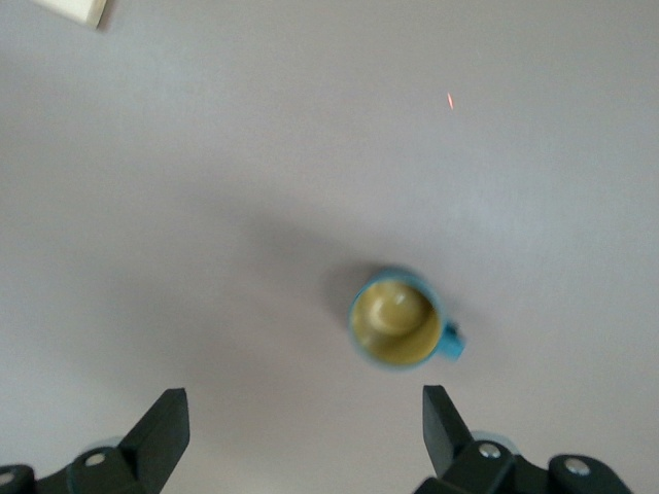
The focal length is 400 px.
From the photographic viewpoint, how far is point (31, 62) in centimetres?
49.6

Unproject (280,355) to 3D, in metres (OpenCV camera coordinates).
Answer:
(-0.060, 0.125, 0.466)

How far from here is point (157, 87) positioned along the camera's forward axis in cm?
46.7

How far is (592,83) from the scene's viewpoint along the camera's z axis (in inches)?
14.98

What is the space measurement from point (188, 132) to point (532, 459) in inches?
20.78

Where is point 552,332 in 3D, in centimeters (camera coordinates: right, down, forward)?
(22.7, 8.7, 40.7)

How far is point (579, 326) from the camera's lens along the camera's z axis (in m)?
0.401

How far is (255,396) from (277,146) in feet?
0.967

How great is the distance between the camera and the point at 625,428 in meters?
0.401

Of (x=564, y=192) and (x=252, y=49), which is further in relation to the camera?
(x=252, y=49)

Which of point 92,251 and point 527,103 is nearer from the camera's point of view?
point 527,103

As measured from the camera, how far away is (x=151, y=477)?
11.9cm

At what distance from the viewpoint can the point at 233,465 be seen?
1.606 feet

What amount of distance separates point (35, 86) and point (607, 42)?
648mm

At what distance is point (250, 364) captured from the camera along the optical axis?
474mm

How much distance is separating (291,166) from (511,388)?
13.25 inches

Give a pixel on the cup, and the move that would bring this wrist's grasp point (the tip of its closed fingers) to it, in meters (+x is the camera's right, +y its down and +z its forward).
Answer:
[396,320], offset (0.080, 0.018, 0.265)

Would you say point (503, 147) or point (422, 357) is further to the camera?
point (503, 147)
